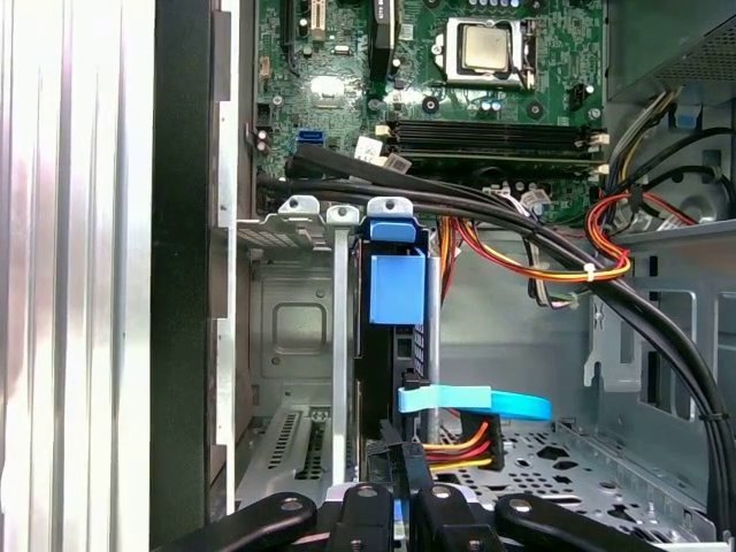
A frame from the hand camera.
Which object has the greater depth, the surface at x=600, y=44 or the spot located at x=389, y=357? the surface at x=600, y=44
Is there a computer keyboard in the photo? No
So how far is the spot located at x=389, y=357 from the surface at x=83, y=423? 264 mm
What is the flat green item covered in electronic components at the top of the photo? A circuit board (motherboard)
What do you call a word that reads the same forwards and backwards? A palindrome
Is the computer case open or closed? Open
